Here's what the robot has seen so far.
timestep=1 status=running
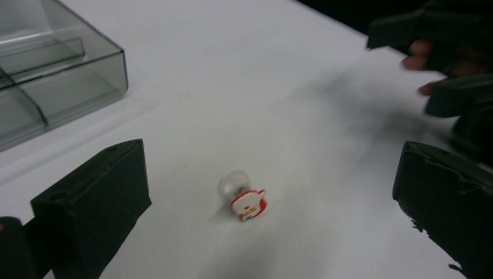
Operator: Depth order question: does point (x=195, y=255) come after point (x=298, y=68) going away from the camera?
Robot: no
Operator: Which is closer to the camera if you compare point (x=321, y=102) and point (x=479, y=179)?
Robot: point (x=479, y=179)
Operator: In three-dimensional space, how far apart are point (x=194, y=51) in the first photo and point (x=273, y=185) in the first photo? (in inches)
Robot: 7.0 inches
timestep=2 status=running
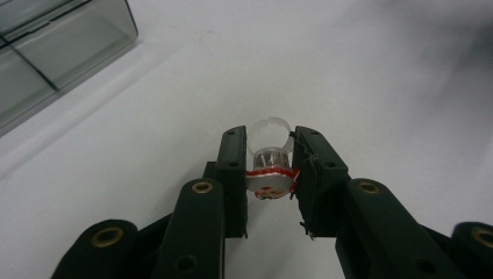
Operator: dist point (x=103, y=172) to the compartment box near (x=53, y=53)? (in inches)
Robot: 3.7 inches
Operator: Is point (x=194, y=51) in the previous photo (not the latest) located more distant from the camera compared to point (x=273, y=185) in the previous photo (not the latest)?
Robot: yes
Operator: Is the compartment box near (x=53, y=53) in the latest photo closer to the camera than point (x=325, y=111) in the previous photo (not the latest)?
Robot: yes
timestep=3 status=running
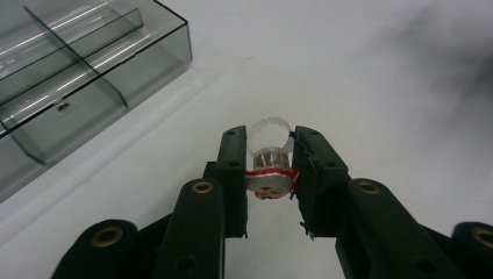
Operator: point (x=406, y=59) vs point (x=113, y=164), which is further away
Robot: point (x=406, y=59)
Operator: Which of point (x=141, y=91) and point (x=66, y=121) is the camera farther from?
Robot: point (x=141, y=91)
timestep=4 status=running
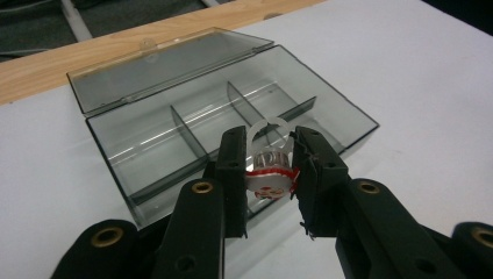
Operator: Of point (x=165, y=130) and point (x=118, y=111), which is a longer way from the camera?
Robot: point (x=165, y=130)
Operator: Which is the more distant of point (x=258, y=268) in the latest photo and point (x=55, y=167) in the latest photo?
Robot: point (x=55, y=167) in the latest photo
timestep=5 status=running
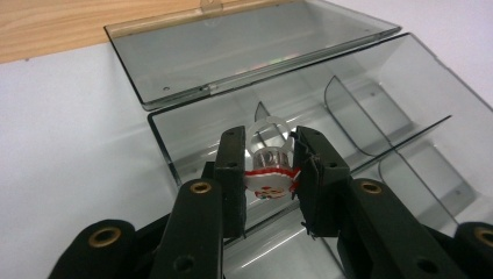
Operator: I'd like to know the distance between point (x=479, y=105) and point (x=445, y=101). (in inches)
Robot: 0.7 inches
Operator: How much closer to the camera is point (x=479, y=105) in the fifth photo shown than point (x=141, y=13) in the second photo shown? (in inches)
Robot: 1.5 inches
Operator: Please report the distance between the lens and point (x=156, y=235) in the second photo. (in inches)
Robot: 2.5 inches
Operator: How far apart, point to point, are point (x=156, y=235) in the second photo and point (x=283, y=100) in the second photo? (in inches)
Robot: 4.8 inches
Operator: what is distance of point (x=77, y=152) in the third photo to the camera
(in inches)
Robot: 6.6 inches
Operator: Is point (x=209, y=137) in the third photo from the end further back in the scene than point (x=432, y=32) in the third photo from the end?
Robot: no
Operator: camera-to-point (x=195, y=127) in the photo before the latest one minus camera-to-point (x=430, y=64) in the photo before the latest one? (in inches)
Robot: -3.9 inches
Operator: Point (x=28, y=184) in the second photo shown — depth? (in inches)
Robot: 5.2 inches
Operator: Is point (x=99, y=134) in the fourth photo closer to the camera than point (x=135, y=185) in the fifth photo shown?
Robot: no
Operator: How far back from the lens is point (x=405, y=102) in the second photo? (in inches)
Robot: 6.7 inches
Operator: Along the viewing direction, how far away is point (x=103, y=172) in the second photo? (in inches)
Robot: 5.4 inches
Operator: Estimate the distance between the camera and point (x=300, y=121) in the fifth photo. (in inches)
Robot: 6.8 inches
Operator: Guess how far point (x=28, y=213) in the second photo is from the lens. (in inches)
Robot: 5.0 inches
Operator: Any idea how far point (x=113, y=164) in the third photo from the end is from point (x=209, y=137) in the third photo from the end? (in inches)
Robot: 2.6 inches
